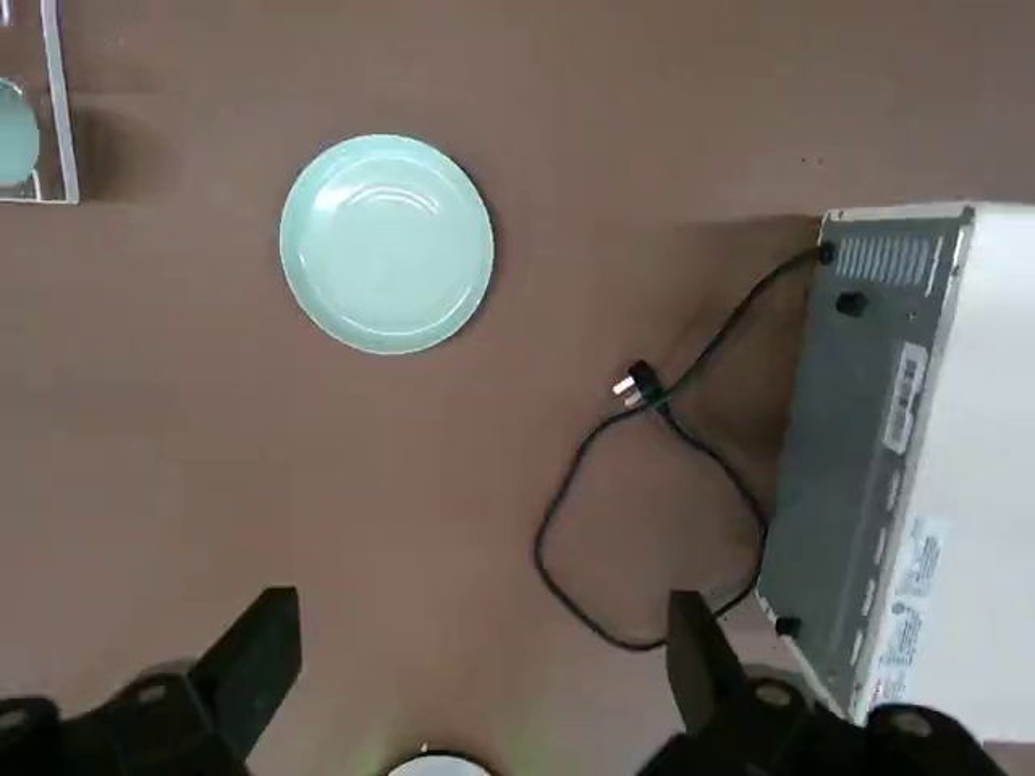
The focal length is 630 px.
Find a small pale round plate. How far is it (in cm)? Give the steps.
Pixel: (385, 230)
Edge pixels: (386, 136), (386, 353)
Size in the image = 353 − 136 = 217 px
Actual size ≈ 18.6 cm
Distance = focal length × actual size / size in the image = 630 × 18.6 / 217 = 54.0 cm
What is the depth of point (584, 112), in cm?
52.6
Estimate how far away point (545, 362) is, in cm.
58.1
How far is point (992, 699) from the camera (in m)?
0.425
